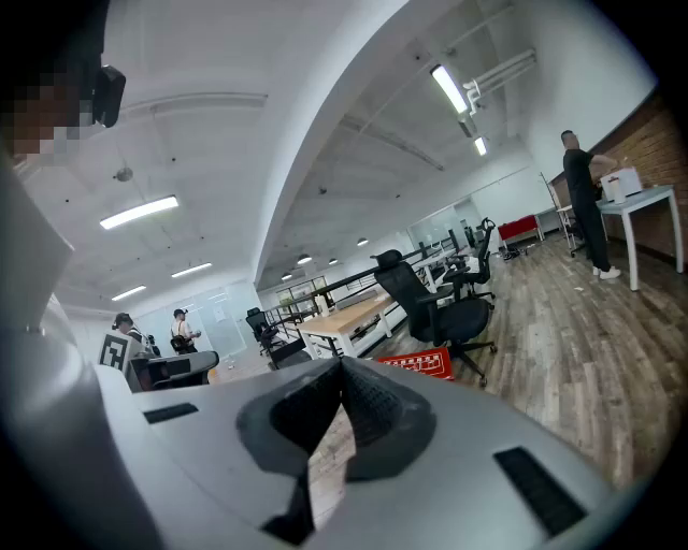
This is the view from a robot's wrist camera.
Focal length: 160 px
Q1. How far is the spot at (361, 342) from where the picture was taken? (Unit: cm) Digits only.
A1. 216.8

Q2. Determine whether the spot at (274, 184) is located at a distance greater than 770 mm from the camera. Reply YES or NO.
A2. YES

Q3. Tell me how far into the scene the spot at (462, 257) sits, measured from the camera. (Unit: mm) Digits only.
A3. 1895

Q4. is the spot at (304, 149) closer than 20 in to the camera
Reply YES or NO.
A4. NO

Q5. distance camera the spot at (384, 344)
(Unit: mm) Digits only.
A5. 2055

